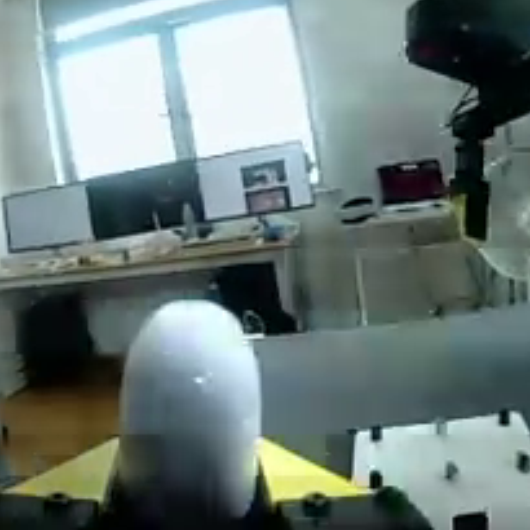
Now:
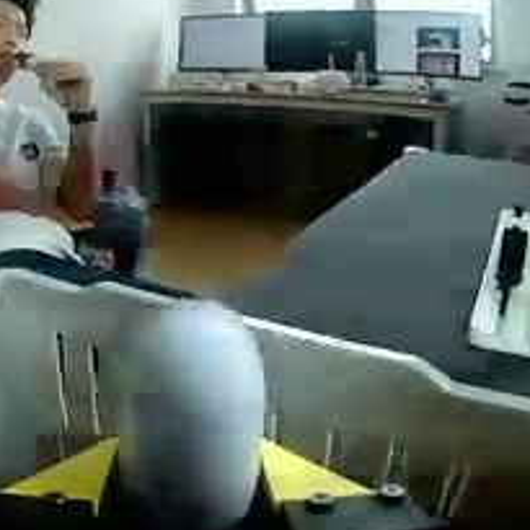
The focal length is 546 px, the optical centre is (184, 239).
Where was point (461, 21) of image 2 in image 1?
[284, 152]
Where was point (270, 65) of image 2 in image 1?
[97, 234]
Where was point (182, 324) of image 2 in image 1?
moved
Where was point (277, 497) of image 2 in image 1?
on the gripper
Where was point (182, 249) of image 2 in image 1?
[40, 443]
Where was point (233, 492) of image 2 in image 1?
on the gripper
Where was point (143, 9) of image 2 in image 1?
out of view
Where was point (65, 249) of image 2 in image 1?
out of view
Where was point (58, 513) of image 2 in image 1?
on the gripper
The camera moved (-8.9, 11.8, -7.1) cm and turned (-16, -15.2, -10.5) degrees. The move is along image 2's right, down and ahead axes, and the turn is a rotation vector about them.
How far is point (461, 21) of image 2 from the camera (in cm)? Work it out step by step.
Same point in image 1: (284, 152)
Lens distortion: too large to triangulate
Depth by eye ≈ 226.6 cm
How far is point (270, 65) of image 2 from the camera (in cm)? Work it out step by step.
Same point in image 1: (97, 234)
Lens distortion: too large to triangulate
Depth by eye ≈ 286.7 cm
